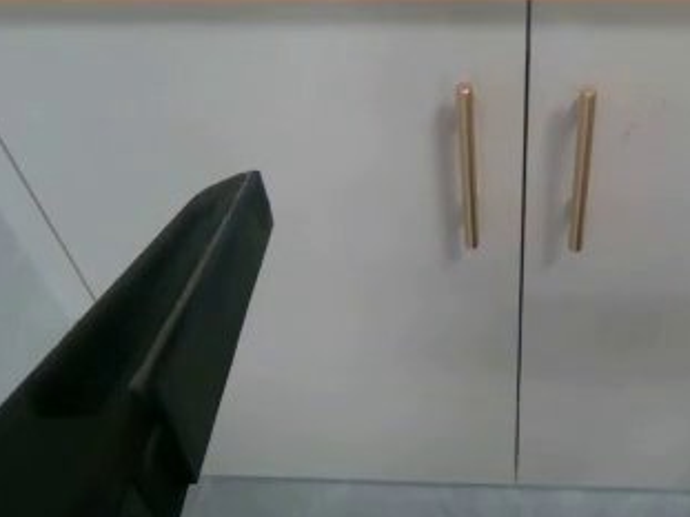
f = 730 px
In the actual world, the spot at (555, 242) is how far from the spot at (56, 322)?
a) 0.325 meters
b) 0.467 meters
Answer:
b
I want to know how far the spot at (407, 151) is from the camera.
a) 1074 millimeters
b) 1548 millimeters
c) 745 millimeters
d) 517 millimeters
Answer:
d
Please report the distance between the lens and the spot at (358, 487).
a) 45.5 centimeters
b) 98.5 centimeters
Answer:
b
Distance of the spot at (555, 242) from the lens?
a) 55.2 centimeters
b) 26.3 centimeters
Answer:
a
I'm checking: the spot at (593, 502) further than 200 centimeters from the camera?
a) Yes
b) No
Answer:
b
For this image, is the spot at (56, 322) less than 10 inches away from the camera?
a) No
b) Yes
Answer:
a
